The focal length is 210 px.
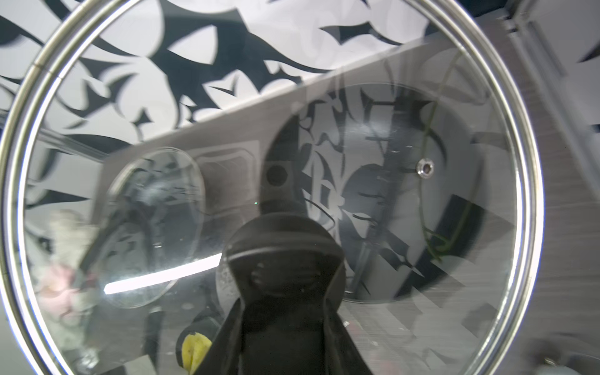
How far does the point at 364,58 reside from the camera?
0.463m

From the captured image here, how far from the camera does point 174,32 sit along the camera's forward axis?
1.341 ft

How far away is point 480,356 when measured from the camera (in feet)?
0.350

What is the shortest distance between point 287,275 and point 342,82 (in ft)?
1.563

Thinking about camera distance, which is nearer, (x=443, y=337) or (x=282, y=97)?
(x=443, y=337)

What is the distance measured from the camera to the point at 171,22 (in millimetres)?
393

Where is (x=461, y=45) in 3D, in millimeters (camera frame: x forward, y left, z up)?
(104, -86, 67)

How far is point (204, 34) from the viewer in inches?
16.35

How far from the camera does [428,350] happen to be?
0.284m

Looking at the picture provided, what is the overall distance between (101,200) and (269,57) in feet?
2.277

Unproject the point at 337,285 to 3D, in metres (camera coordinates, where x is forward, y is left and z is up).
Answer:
(0.086, -0.020, -0.037)

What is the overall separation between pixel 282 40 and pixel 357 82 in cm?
17.8

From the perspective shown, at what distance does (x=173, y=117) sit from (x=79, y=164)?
0.394 meters

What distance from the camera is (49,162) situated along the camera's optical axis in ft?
2.082

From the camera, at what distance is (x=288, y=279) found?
0.261 ft

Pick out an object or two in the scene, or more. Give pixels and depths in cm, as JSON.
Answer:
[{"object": "clamped lid handle", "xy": [285, 259], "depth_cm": 7.9}]

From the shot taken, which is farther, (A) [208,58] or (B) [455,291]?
(A) [208,58]

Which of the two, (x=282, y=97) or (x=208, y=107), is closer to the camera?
(x=282, y=97)
